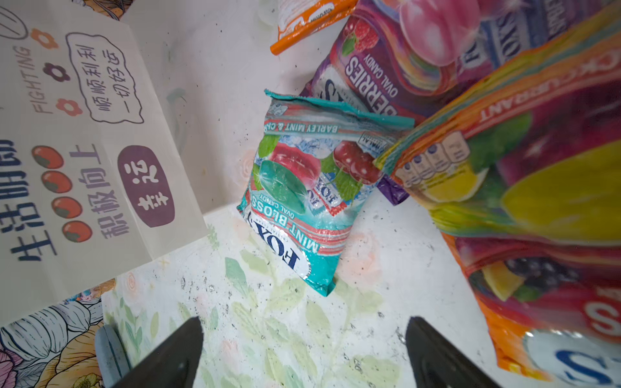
<question>Relative to the big orange packet @ <538, 168>, does the gripper go away from or toward it when sliding slightly left in the camera's view?</question>
<answer>away from</answer>
<question>From the viewpoint of someone facing the lens, which side is the purple packet @ <386, 60> on when compared to the big orange packet @ <538, 168>, left or right?</question>
<answer>right</answer>
<question>Measuring the purple packet @ <386, 60>'s sideways offset from the gripper along the camera's right-to-left axis, is it positive or negative?</question>
<answer>negative</answer>
<question>If I tell someone to run a cable straight from the camera to one object, which needs more cable, the big orange packet @ <538, 168> or the teal packet @ <302, 201>?</question>
<answer>the teal packet</answer>
